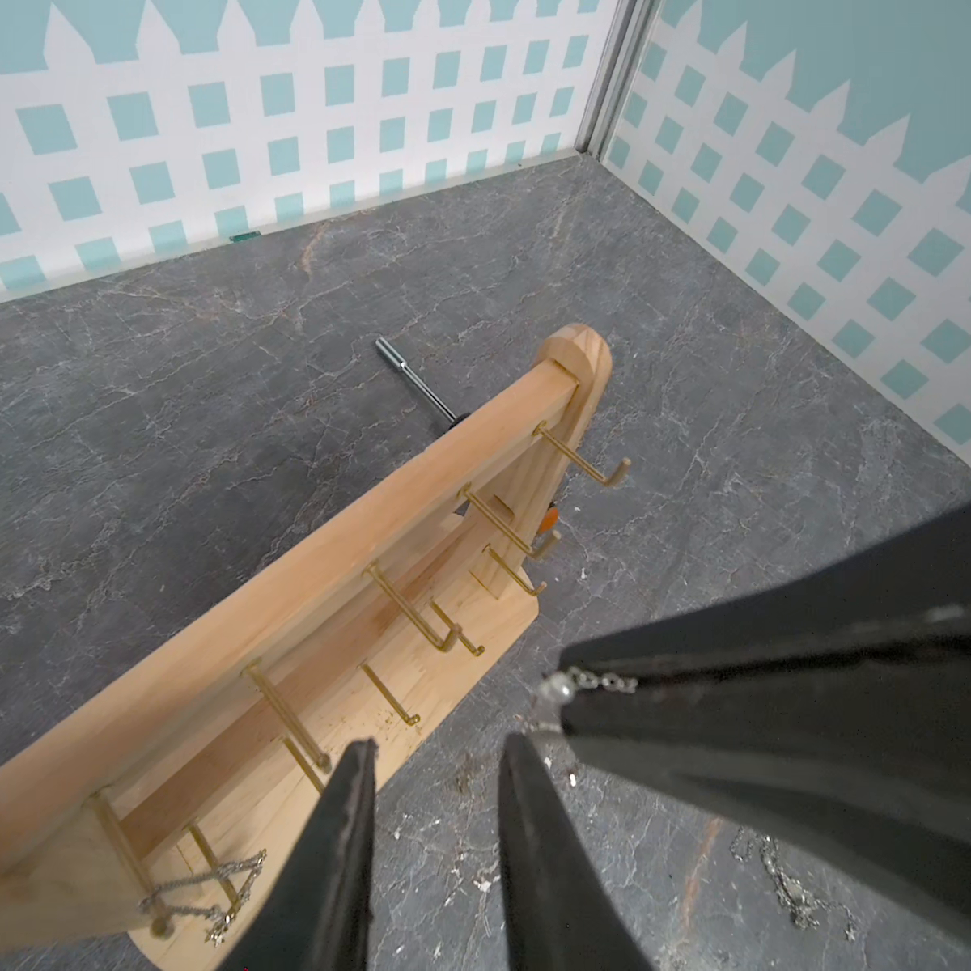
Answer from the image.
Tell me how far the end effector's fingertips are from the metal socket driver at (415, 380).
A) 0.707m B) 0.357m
B) 0.357m
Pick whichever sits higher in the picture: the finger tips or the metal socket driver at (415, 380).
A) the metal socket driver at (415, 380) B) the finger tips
A) the metal socket driver at (415, 380)
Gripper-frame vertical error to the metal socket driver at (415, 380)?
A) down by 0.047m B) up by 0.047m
A) down by 0.047m
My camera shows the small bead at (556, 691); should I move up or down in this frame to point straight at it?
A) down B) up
B) up
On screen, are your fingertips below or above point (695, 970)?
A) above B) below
A) above
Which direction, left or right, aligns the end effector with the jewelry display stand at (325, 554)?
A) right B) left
B) left
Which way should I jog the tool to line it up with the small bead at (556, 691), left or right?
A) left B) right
B) right
